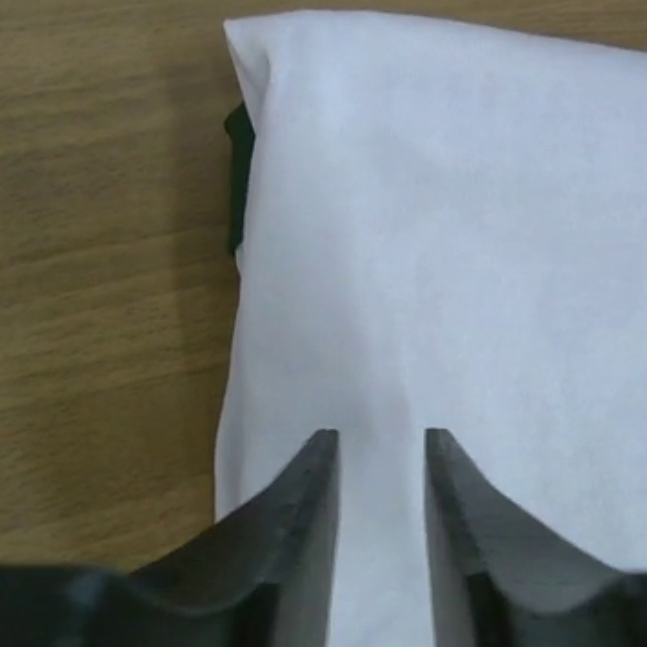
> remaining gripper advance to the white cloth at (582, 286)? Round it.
I'd say 2 in.
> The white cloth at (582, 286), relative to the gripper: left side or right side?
Right, that's it.
